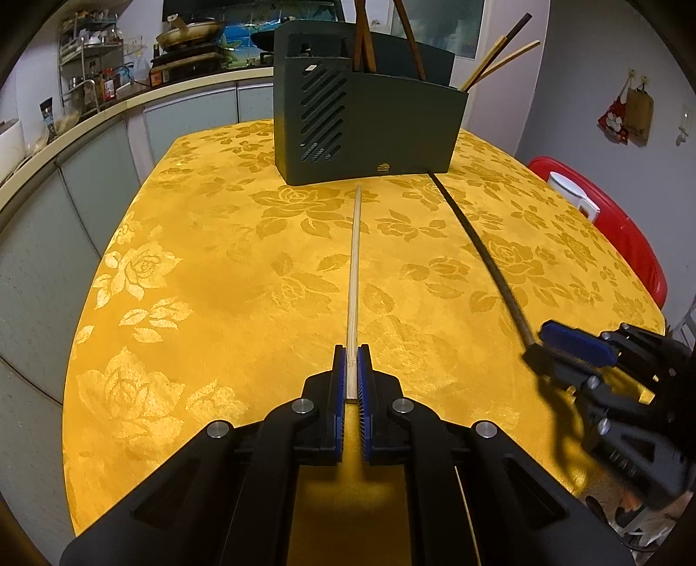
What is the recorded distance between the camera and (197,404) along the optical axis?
106 mm

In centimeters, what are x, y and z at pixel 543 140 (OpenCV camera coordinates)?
(161.0, -122.3, 150.8)

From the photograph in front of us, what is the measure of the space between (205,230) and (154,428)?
0.154 metres

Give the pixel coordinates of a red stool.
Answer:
(618, 227)

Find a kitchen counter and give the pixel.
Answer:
(65, 131)

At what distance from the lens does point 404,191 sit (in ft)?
0.842

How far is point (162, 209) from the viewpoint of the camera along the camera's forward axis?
0.214m

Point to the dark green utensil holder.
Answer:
[370, 118]

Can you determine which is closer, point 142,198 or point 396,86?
point 396,86

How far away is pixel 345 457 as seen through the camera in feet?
0.327

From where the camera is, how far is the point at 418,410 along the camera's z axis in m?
0.077

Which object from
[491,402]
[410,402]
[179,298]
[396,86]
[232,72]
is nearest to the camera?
[410,402]

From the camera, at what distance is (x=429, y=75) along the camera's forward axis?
0.234 m

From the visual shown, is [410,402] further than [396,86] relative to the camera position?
No

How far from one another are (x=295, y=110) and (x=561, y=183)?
0.715m

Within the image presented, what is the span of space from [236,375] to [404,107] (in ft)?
0.886

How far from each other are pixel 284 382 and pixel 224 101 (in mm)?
991

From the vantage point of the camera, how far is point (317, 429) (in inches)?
2.88

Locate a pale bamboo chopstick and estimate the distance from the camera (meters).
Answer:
[355,261], 0.181 meters

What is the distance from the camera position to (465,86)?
0.713 ft

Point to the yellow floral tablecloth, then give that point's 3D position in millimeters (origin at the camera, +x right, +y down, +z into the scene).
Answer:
(196, 283), at (-99, -4, 156)

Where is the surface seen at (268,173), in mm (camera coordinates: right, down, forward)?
(-87, -127, 266)

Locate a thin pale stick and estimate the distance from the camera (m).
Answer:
(354,304), 0.156 m
